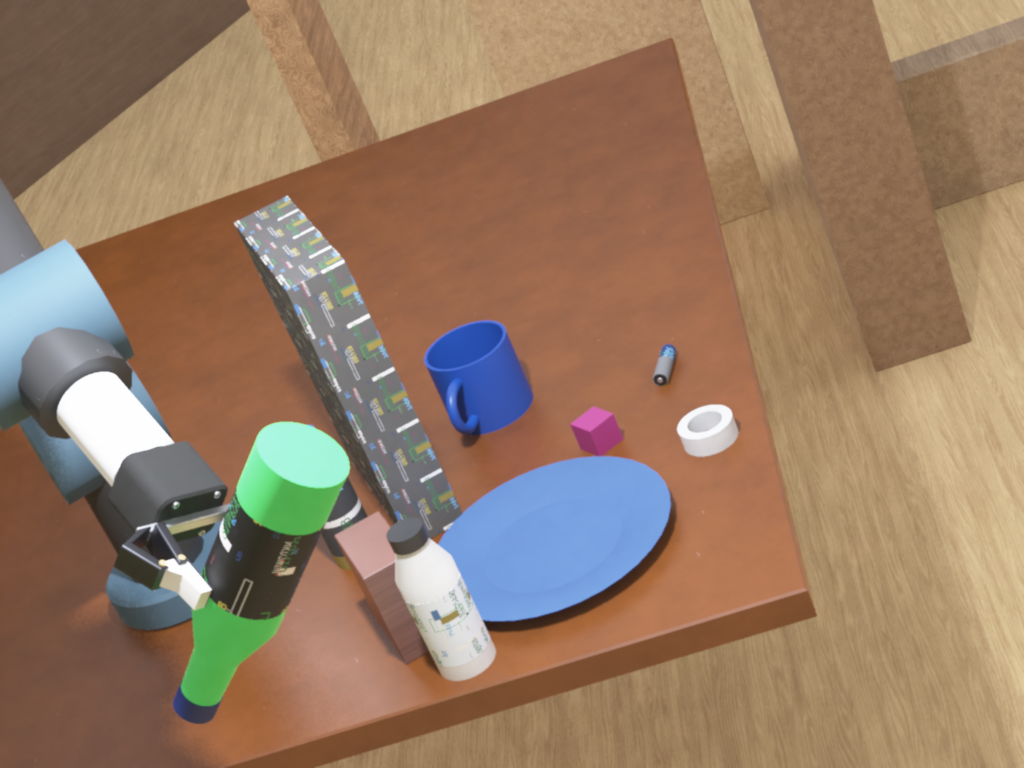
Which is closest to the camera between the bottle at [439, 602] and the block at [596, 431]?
the bottle
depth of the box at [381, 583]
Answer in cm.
156 cm
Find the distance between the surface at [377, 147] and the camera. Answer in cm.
258 cm
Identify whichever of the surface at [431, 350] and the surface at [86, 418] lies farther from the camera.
the surface at [431, 350]
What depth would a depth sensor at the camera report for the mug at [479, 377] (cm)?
182 cm
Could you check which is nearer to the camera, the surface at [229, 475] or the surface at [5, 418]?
the surface at [5, 418]
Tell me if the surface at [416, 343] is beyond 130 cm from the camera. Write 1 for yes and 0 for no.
1
